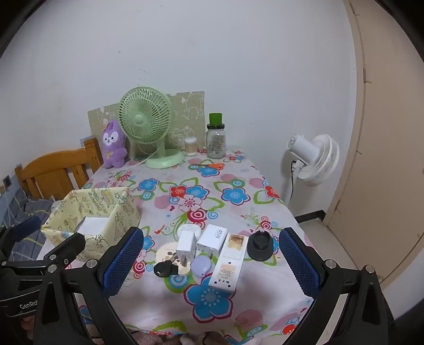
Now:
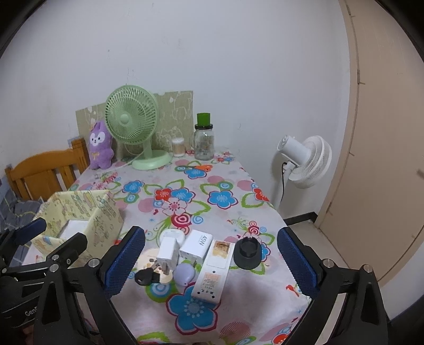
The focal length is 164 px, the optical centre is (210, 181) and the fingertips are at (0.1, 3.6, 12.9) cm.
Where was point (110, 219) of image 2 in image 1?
[128, 215]
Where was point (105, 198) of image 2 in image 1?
[124, 195]
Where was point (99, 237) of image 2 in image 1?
[119, 232]
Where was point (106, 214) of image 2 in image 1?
[125, 210]
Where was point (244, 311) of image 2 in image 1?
[257, 300]
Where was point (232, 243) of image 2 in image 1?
[245, 236]
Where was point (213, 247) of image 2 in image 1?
[228, 240]
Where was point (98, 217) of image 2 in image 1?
[118, 213]
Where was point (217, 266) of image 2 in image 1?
[233, 258]
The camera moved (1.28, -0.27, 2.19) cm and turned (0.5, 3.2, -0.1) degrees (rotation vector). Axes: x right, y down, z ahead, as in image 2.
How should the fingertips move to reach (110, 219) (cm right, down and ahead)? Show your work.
Match in image 1: (128, 215)
Lens distortion: too large to triangulate
Depth ≈ 28.3 cm
Right of the camera ≈ -20.6 cm
Down from the camera ≈ 7.7 cm
Offset = (right, down, depth) − fingertips = (-20.6, 7.7, 28.3) − (0.1, 3.6, 12.9) = (-20.7, 4.1, 15.4) cm
Between the fingers? no
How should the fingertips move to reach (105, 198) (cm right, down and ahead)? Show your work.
Match in image 1: (124, 195)
Lens distortion: too large to triangulate
Depth ≈ 27.9 cm
Right of the camera ≈ -21.2 cm
Down from the camera ≈ 3.3 cm
Offset = (right, down, depth) − fingertips = (-21.2, 3.3, 27.9) − (0.1, 3.6, 12.9) = (-21.3, -0.3, 15.0) cm
Between the fingers? no
